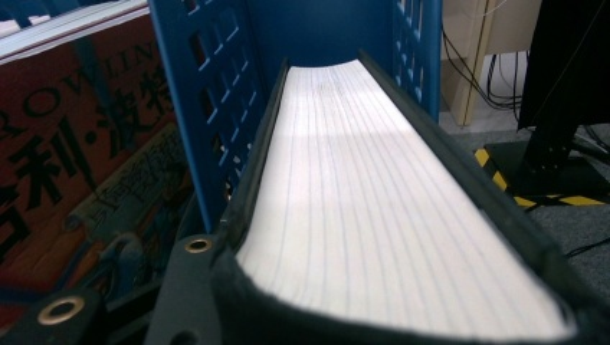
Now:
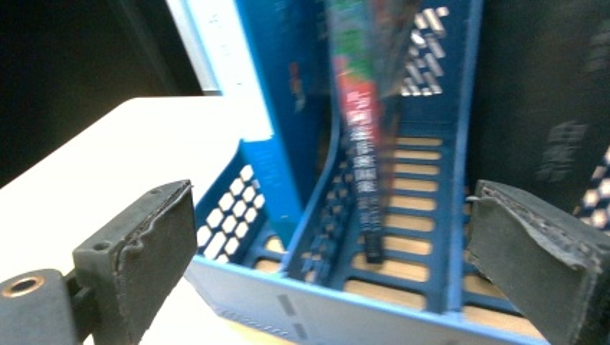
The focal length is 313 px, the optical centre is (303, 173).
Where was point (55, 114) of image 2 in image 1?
out of view
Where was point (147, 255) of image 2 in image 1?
on the gripper
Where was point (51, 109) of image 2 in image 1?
out of view
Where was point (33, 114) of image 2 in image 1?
out of view
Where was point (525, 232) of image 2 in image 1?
on the gripper
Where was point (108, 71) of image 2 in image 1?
out of view
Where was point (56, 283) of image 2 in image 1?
on the gripper
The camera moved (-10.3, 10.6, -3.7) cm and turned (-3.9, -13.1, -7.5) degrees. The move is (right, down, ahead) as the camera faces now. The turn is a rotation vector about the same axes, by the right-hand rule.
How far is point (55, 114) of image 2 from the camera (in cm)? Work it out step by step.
In image 1: out of view, so can't triangulate
Estimated depth ≈ 133.8 cm
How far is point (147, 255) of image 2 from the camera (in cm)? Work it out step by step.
In image 1: it moves with the camera, so can't triangulate
Estimated depth ≈ 6.8 cm
